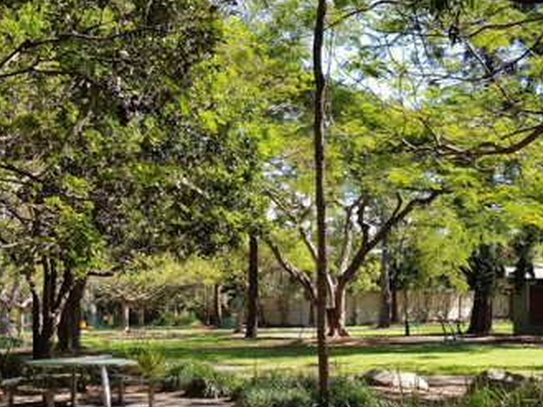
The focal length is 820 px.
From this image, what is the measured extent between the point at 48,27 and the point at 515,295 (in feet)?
111

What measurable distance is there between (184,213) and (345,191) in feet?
56.1

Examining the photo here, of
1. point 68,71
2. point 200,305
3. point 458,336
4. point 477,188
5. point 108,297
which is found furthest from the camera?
point 200,305

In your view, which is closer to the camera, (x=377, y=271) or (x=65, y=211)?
(x=65, y=211)

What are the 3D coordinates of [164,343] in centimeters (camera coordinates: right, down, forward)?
(-431, 568, 3369)

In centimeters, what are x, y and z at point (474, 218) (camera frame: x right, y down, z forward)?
(536, 39, 2145)

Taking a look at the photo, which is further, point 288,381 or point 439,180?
point 439,180

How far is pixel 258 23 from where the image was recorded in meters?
20.3

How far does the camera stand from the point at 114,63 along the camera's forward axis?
7.64 m

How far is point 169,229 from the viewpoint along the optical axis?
15.0 m

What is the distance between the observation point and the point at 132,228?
1516cm

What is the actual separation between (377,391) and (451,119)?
462cm

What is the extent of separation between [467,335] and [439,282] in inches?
671

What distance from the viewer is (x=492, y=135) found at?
12672 millimetres

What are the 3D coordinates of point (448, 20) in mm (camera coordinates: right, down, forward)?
(2170, -2250, 10070)

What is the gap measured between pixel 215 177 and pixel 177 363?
503 centimetres

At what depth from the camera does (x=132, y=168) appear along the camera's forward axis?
9850mm

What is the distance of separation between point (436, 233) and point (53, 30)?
26.4 m

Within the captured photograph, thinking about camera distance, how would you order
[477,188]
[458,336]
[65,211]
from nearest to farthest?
[65,211], [477,188], [458,336]

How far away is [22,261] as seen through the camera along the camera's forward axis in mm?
9480

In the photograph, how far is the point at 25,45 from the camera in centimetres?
638

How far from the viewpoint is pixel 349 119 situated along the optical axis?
1631cm

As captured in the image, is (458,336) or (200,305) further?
(200,305)
